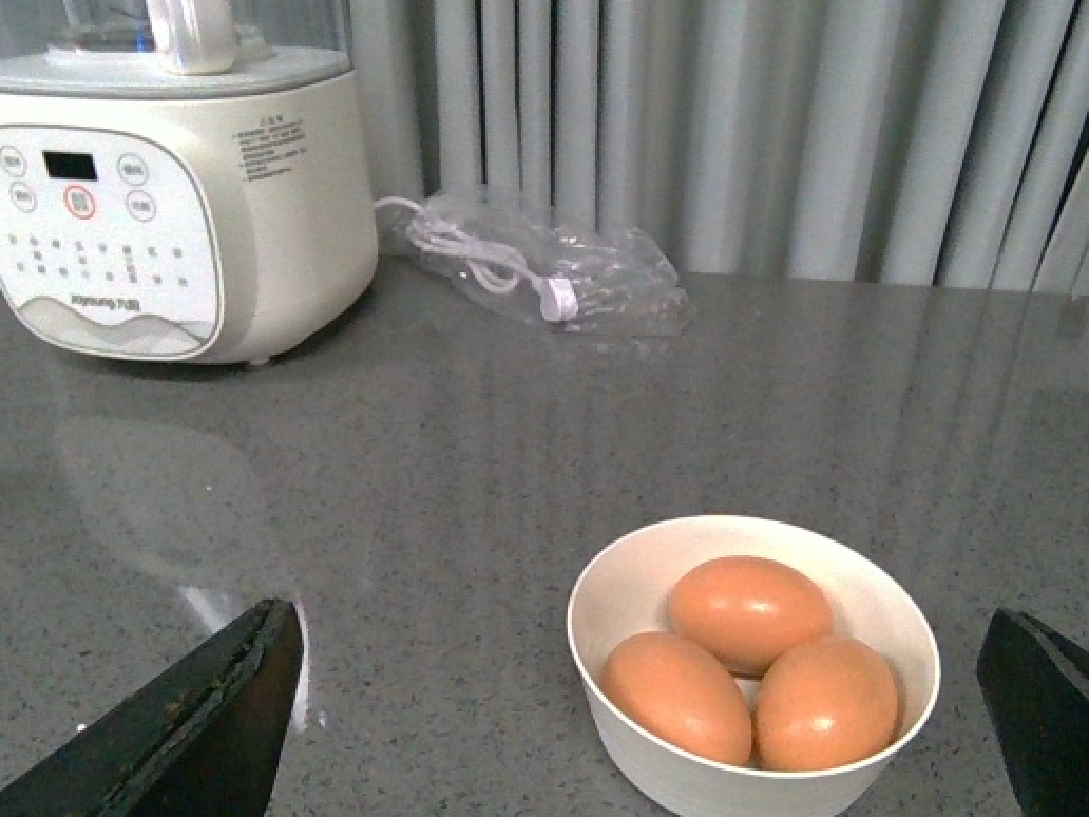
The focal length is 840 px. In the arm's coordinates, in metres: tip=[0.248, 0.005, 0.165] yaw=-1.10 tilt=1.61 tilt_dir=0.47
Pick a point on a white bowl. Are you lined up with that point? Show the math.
White bowl: at (621, 596)
Going straight down, the gripper lands: below the picture
Offset right in the picture: about 0.011 m
Offset up in the picture: about 0.165 m
Picture right, in the arm's axes = (cos(yaw), sin(yaw)) = (cos(-1.10), sin(-1.10)) = (0.454, -0.891)
Picture up, in the arm's axes = (-sin(yaw), cos(yaw)) = (0.891, 0.454)
Move = offset right * picture right + offset up * picture up = 0.011 * (0.454, -0.891) + 0.165 * (0.891, 0.454) = (0.152, 0.065) m
Target = tip + move = (0.248, 0.005) + (0.152, 0.065) = (0.400, 0.070) m
Distance to move = sqrt(0.152^2 + 0.065^2) = 0.165 m
Lined up (within 0.02 m)? 0.165 >= 0.02, so no
